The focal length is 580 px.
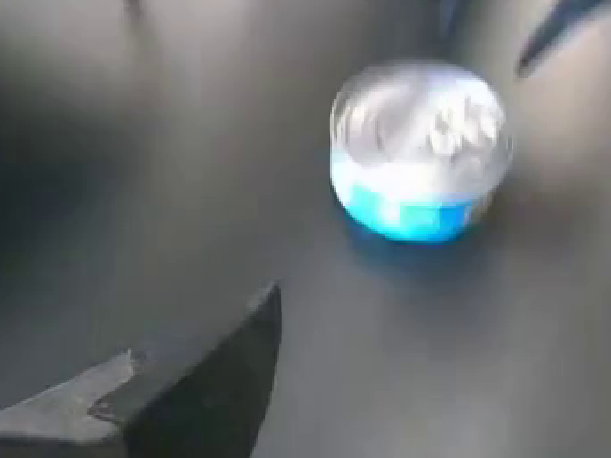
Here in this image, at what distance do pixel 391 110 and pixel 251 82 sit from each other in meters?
0.096

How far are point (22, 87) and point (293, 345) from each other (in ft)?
0.677

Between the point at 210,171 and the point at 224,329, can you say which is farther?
the point at 210,171

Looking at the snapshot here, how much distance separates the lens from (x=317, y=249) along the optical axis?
267mm

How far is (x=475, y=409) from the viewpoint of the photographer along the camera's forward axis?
0.738 feet

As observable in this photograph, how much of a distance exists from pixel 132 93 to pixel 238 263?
12.3 centimetres

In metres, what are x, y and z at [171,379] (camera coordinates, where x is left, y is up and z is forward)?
(0.015, -0.018, 0.072)

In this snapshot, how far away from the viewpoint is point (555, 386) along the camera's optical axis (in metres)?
0.228

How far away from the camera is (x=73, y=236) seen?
27.6 cm

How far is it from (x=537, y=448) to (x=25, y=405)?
201mm

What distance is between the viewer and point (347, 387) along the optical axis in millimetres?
233

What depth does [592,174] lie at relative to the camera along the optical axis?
28.7 centimetres

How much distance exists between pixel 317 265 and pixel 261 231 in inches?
1.22

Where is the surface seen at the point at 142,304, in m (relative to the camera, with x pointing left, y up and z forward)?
(0.066, -0.031, 0.257)

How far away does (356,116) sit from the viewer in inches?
10.42

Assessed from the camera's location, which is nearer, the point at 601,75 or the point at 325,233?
the point at 325,233

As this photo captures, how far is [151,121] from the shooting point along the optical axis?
0.313m

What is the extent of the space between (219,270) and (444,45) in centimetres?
19.6

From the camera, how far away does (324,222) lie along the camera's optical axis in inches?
10.84

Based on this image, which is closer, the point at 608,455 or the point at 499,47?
the point at 608,455

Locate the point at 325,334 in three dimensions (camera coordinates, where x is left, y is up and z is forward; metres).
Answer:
(-0.009, -0.044, 0.245)

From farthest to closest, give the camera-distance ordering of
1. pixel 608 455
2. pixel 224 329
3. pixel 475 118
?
1. pixel 475 118
2. pixel 608 455
3. pixel 224 329

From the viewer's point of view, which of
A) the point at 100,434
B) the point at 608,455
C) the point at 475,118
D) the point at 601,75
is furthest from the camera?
the point at 601,75
